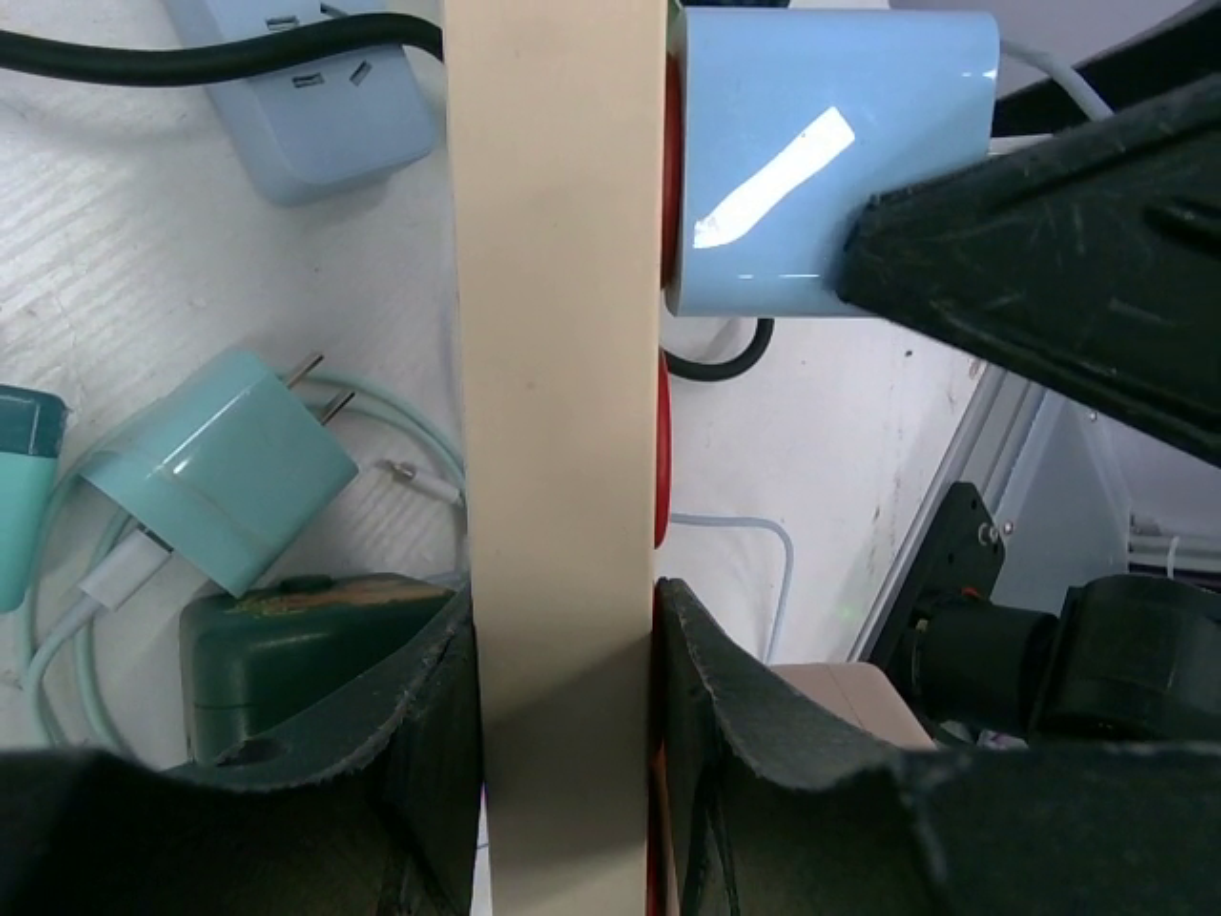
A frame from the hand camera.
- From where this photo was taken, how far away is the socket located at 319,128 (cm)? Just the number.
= 17.8
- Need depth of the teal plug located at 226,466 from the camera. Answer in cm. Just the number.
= 16.4
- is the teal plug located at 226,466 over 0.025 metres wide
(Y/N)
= Y.
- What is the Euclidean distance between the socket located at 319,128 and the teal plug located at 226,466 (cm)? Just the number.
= 8.4
